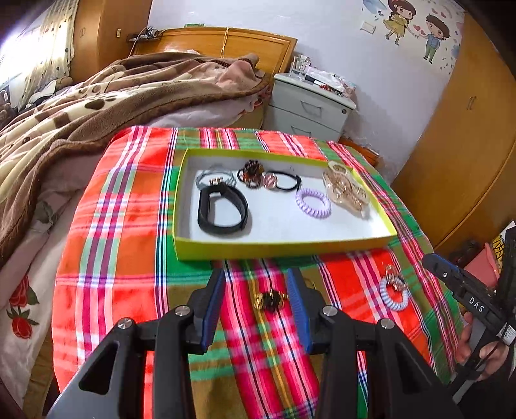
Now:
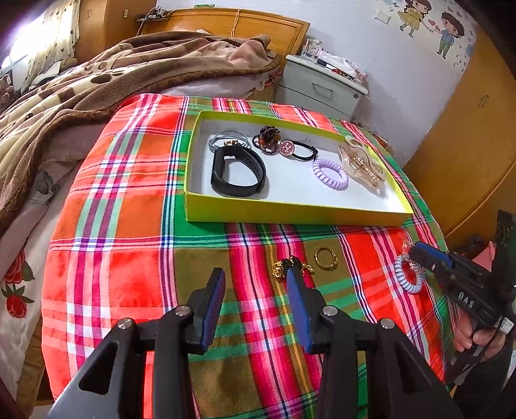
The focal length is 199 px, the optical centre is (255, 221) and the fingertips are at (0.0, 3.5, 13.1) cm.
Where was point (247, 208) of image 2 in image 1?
[231, 246]
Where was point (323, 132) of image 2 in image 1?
[307, 160]
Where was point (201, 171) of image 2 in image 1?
[188, 210]
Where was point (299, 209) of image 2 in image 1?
[278, 246]
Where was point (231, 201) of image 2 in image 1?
[215, 243]
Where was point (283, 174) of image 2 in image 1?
[266, 208]
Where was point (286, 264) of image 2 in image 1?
[267, 297]
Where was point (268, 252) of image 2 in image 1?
[251, 286]
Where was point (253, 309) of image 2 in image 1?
[238, 336]
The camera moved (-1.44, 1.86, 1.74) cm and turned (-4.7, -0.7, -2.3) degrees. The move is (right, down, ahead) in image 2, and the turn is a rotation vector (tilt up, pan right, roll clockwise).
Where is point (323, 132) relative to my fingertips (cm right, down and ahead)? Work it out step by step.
In image 1: (307, 160)
Lens distortion: too large to triangulate
Estimated depth: about 26.5 cm
Right of the camera: about 10.3 cm
Down from the camera: about -13.4 cm
Offset = (right, down, depth) - fingertips = (10.3, -13.4, 26.5) - (0.0, 3.5, 13.1) = (10.3, -16.9, 13.4) cm
Between the fingers? no
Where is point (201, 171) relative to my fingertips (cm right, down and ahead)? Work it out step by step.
In image 1: (188, 210)
Lens distortion: too large to triangulate
Estimated depth: about 19.3 cm
Right of the camera: about -5.5 cm
Down from the camera: about -5.1 cm
Offset = (right, down, depth) - fingertips = (-5.5, -5.1, 19.3) - (0.0, 3.5, 13.1) = (-5.5, -8.6, 6.2) cm
Between the fingers? no
